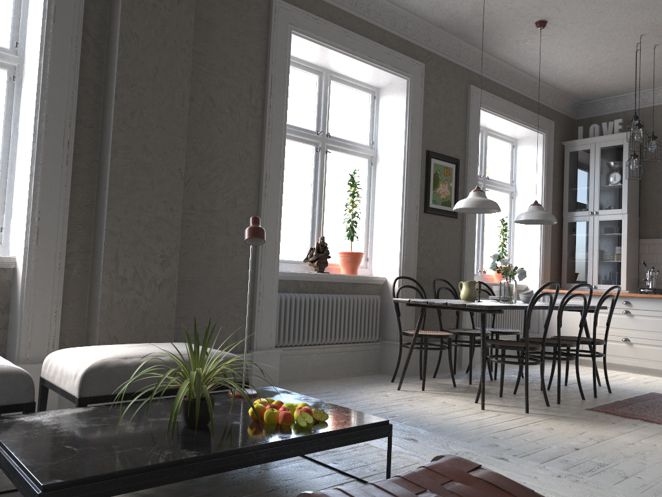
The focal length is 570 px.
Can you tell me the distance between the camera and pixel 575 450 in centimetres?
307

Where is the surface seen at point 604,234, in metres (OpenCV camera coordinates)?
(3.00, -0.17, 6.90)

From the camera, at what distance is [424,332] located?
489 centimetres

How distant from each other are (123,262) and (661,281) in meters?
5.98

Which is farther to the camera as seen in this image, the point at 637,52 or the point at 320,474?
the point at 637,52

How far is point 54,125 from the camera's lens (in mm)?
3307

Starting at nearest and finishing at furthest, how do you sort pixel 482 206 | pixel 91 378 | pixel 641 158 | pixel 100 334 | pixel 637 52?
pixel 91 378
pixel 100 334
pixel 482 206
pixel 637 52
pixel 641 158

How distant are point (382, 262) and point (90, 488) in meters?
4.08

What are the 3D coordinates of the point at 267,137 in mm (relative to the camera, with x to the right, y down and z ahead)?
(-663, -831, 4292)

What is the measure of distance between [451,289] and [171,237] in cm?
313

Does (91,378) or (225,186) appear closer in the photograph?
(91,378)

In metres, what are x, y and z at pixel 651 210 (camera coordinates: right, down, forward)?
(3.57, -0.46, 6.91)

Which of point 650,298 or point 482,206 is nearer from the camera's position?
point 482,206

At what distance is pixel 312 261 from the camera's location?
4954 mm

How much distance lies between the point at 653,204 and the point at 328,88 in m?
4.29

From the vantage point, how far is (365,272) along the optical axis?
18.1 ft

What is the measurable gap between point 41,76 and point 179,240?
3.96 feet

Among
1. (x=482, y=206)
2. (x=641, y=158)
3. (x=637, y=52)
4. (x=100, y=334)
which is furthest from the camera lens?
(x=641, y=158)

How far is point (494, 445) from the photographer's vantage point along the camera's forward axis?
310 centimetres

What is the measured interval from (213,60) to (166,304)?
174 centimetres

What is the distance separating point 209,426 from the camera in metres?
2.12

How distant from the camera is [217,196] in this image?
4.04 metres

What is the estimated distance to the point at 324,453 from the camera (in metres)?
2.82
